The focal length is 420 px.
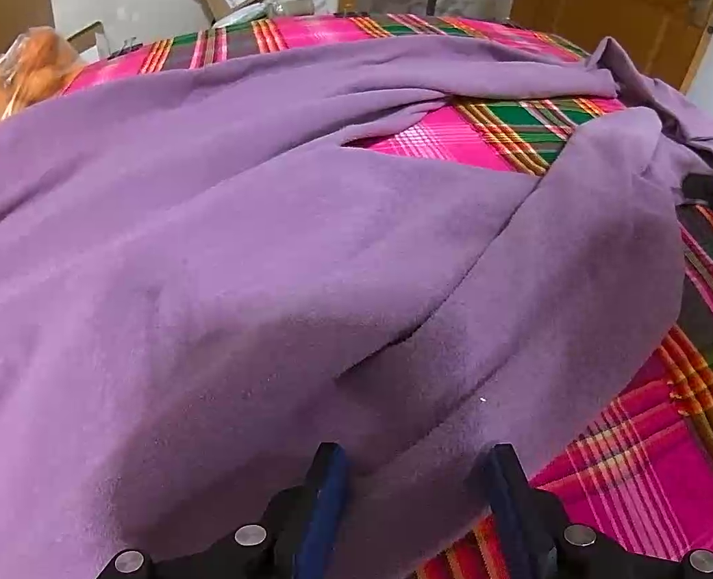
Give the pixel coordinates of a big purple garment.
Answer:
(204,300)

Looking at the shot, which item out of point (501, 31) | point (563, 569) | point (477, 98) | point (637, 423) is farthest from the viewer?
point (501, 31)

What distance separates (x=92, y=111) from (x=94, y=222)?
0.120 metres

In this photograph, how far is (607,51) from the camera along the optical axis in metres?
0.355

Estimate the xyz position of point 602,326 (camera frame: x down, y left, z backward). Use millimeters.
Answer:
(12, -94, -143)

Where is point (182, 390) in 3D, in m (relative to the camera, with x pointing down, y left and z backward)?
(0.031, 0.058, -0.127)

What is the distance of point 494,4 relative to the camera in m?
1.537

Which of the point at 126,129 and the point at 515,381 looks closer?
the point at 515,381

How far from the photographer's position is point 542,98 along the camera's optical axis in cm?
33.1

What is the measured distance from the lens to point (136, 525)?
0.337 feet

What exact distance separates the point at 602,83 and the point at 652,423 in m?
0.375

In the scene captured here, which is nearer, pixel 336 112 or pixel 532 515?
pixel 532 515

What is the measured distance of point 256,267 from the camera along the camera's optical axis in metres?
0.160

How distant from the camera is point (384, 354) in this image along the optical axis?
0.137 meters

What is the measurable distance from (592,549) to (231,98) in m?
0.311

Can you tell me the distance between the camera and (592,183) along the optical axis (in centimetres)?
18.4

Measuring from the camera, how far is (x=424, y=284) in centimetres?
15.0

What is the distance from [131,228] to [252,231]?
0.067 m
